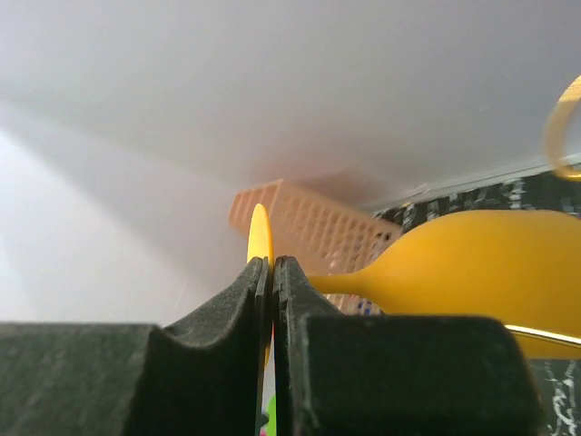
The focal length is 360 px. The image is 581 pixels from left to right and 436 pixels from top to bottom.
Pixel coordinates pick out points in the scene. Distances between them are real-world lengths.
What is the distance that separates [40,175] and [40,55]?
11.94 inches

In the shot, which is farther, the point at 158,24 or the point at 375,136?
the point at 375,136

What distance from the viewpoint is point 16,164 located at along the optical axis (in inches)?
31.01

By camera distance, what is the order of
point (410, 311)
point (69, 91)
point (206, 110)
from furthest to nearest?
point (69, 91)
point (206, 110)
point (410, 311)

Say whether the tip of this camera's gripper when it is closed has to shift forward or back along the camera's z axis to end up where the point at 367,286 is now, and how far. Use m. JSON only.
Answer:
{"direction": "forward", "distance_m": 0.021}

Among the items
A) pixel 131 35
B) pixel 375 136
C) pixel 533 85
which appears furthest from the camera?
pixel 375 136

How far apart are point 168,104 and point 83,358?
69.7 centimetres

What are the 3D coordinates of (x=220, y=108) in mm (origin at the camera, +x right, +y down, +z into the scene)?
(-125, -198, 627)

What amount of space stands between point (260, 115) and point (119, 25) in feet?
0.79

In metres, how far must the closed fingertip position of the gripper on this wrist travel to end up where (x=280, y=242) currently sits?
0.47

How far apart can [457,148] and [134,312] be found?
2.549 feet

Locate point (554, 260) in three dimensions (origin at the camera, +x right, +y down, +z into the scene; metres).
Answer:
(0.111, 0.016, 0.149)

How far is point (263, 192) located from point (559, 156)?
18.44 inches

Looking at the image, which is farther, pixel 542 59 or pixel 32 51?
pixel 32 51

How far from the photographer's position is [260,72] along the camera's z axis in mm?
506

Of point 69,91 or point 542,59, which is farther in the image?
point 69,91

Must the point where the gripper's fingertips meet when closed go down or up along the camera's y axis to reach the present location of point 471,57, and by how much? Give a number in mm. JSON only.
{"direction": "up", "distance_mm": 195}

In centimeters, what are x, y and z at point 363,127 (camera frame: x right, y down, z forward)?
(11.5, -14.9, 56.8)

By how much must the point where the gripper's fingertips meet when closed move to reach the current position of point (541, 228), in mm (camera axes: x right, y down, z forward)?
(122, -14, 12)

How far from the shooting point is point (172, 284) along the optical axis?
35.34 inches

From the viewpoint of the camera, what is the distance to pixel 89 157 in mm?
849

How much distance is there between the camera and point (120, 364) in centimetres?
3.1

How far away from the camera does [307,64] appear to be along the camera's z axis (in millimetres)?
467

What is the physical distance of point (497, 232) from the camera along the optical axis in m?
0.16

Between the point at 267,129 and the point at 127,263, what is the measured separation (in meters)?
0.49

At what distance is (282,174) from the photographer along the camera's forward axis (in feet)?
2.71

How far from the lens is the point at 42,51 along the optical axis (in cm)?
59.0
